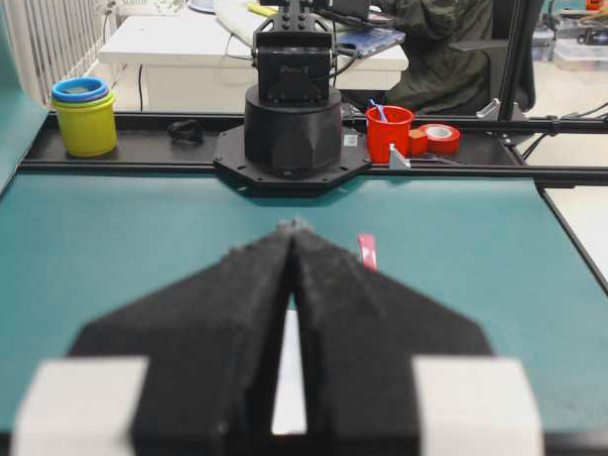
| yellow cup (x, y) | (83, 118) |
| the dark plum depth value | Can't see any dark plum. |
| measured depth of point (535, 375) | 53.4 cm. |
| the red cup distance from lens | 84.7 cm. |
